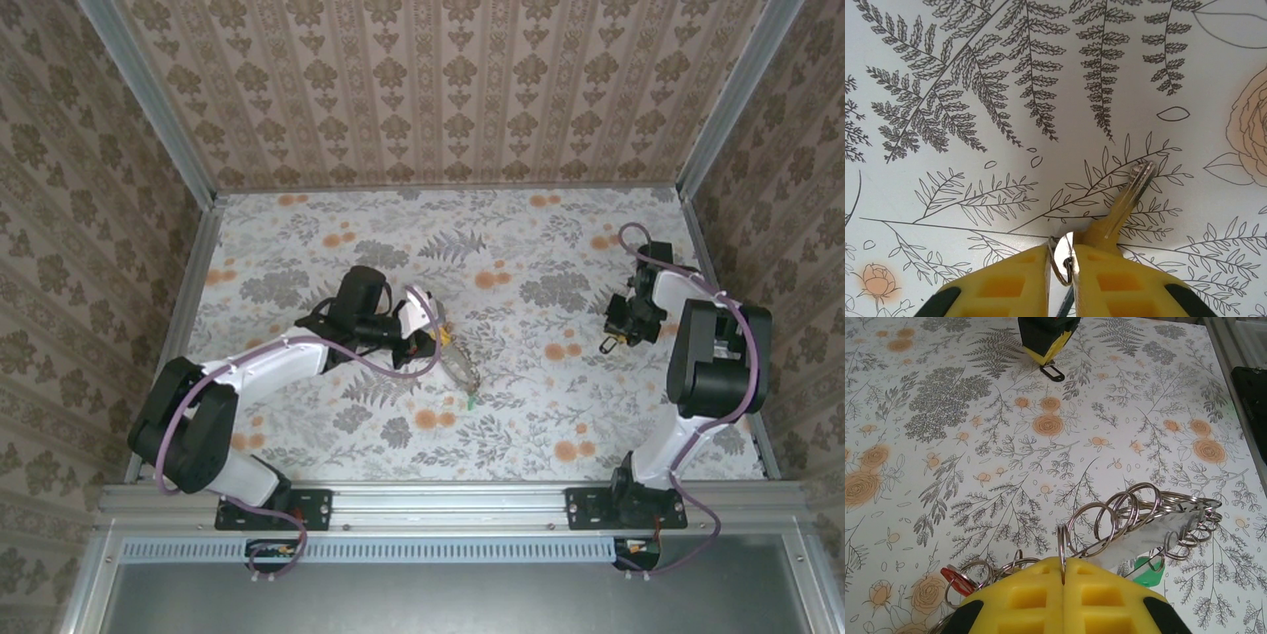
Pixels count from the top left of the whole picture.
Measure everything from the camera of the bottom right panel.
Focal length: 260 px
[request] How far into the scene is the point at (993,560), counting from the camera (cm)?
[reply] Approximately 22.8 cm.
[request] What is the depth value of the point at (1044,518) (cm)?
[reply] Around 25.3 cm.
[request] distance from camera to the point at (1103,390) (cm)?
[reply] 37.5 cm, roughly.
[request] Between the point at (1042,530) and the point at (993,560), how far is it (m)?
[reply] Approximately 0.052 m.
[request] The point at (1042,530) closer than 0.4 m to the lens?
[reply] Yes.
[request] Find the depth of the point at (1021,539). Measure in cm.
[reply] Roughly 24.0 cm from the viewpoint.
